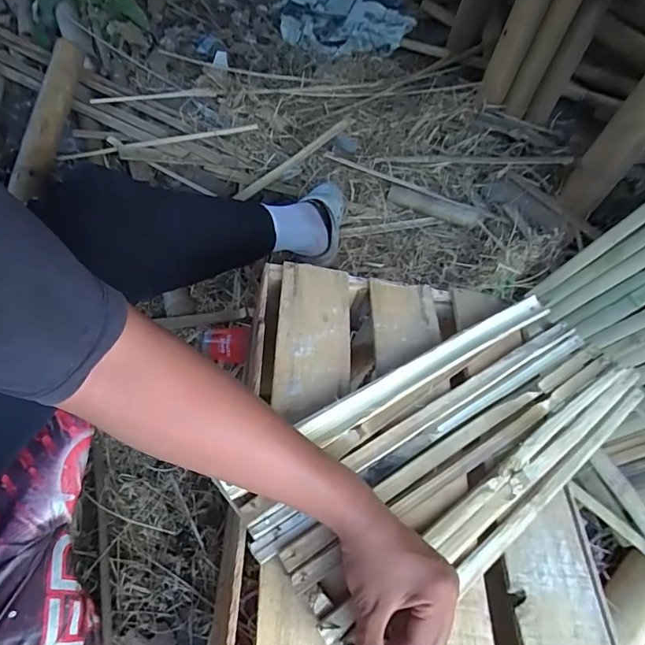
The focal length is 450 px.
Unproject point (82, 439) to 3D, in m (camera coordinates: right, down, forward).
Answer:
(-0.289, 0.142, 0.505)

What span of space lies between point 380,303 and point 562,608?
1.240 feet

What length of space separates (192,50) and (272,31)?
314 millimetres

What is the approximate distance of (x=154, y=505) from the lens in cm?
66.5

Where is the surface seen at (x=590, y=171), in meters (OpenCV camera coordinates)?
(0.630, -0.354, 1.186)

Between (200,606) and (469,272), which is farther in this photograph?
(469,272)

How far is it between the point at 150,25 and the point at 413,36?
2.941ft

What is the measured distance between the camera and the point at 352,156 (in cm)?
128.8

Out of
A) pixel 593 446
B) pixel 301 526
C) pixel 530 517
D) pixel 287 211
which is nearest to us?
pixel 301 526

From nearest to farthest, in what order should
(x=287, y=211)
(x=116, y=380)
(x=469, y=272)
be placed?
(x=116, y=380) → (x=287, y=211) → (x=469, y=272)

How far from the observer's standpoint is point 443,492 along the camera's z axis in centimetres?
47.1

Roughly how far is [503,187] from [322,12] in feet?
3.382

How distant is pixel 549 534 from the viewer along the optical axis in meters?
0.479

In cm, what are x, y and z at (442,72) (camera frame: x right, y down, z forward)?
(37.2, -79.4, 156.3)

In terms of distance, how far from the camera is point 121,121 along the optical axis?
3.659ft

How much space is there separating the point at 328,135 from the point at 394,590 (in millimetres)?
1192

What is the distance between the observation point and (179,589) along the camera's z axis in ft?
2.116

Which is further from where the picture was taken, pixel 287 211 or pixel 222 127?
pixel 222 127

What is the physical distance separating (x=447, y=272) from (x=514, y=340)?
49.7cm

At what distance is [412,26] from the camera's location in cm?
169.9

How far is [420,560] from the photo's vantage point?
1.155ft

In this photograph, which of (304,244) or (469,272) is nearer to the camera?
(304,244)

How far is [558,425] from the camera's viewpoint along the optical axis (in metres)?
0.562
